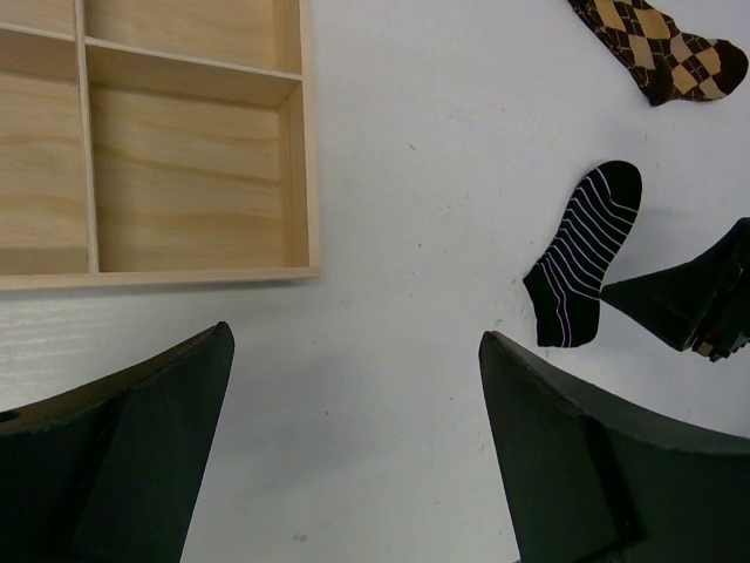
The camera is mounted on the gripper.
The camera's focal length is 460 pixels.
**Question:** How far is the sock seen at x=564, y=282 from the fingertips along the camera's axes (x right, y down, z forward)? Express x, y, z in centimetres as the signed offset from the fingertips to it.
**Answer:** [18.6, -2.0, 28.2]

